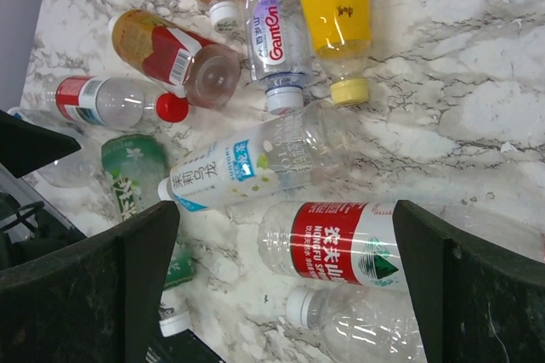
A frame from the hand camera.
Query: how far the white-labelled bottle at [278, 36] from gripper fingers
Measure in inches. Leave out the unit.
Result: 7.9
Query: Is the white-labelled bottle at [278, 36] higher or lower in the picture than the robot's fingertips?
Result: higher
